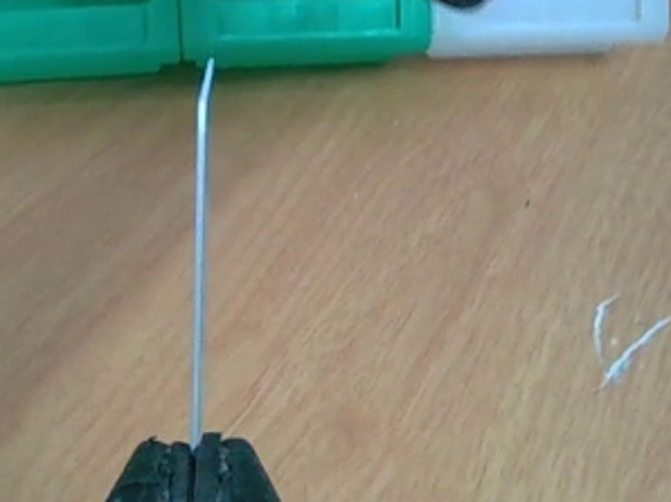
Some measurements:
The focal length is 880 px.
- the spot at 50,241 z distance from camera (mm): 352
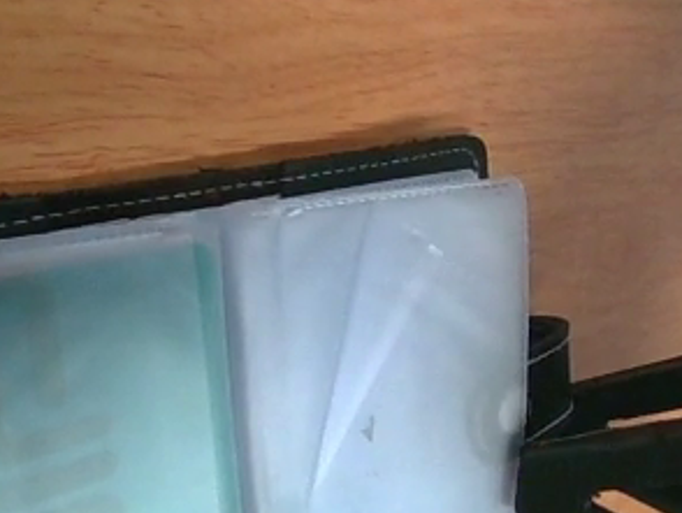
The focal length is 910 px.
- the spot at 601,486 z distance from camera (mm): 168
